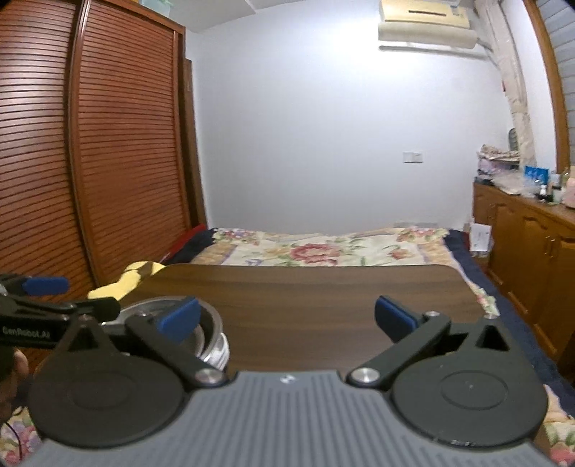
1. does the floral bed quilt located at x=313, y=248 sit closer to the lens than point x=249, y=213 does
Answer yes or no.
yes
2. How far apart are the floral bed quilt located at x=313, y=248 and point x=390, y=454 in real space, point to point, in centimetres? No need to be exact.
approximately 140 centimetres
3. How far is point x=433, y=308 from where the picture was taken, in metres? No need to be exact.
approximately 0.36 metres
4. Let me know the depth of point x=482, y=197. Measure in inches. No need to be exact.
approximately 68 inches
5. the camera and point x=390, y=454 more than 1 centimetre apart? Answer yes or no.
yes
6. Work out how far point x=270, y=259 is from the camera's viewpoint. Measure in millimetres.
approximately 1325 millimetres
